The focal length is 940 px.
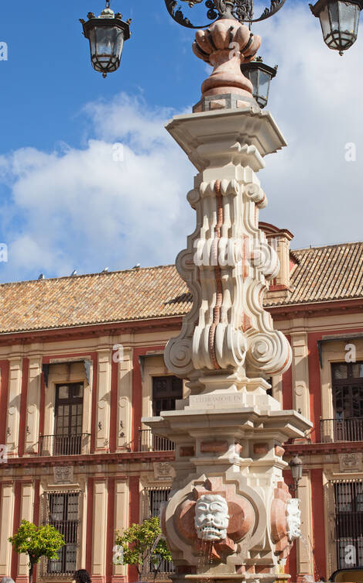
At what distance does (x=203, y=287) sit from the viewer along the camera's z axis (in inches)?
321

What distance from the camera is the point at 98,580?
2732cm

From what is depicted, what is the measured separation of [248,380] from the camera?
789 centimetres

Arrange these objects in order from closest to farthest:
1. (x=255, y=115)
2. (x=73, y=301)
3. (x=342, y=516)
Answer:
(x=255, y=115) < (x=342, y=516) < (x=73, y=301)

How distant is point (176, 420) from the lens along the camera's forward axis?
7666 mm

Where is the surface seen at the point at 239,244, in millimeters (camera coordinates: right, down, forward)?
(501, -407, 8109)

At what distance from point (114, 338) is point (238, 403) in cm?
2179

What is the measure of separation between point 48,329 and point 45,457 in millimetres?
3966

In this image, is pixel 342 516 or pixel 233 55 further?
pixel 342 516

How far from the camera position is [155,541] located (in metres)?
25.7

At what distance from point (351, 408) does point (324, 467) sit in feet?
5.94

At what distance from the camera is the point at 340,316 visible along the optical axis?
26.7m

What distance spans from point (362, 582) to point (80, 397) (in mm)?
10389

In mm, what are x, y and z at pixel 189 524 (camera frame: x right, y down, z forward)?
(61, 1805, 7305)

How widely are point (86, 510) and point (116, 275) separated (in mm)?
8319

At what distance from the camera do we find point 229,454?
24.7 ft

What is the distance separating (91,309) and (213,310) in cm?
2302

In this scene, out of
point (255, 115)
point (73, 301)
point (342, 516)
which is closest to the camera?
point (255, 115)

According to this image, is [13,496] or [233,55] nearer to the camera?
[233,55]

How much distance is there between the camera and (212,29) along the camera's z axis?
897cm

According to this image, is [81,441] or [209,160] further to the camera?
[81,441]

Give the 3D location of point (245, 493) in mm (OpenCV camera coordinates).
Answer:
(501, 1575, 7326)

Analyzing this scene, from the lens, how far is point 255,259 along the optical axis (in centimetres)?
818
